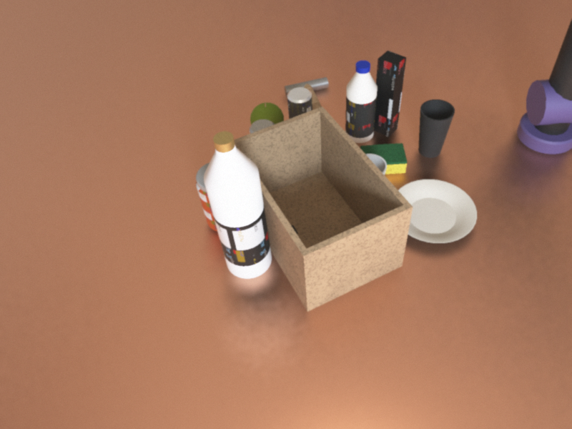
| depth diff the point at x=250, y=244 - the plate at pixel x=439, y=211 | -5.6 inches |
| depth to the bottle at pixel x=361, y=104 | 43.4 inches |
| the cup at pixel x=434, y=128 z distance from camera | 42.0 inches |
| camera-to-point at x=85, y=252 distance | 40.8 inches |
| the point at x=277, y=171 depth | 42.0 inches |
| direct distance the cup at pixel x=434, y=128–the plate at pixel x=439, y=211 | 6.9 inches |
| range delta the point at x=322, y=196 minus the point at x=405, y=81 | -9.4 inches |
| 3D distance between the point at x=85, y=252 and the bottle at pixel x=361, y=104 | 25.5 inches |
